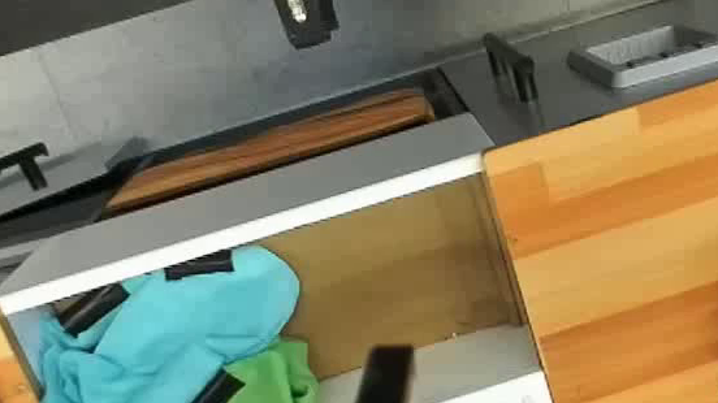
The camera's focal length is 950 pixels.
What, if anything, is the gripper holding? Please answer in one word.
Nothing
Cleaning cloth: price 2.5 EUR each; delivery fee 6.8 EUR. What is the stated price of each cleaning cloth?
2.5 EUR
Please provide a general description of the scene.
The image shows a tilted view of an open drawer containing blue and green fabric items, some of which bear black strips. A light wooden surface lies to the right, and a grey panel with black handles and a grey tray-like object stands behind the drawer. Dark gripper parts are visible at the top and bottom edges of the view.
Tell me how far into the scene the point at (362, 195) sits, measured from the camera. Reply in plain English.
Depth: 636 mm.
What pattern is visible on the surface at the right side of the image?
It shows wood-grain strips in varying light and darker orange-brown tones.
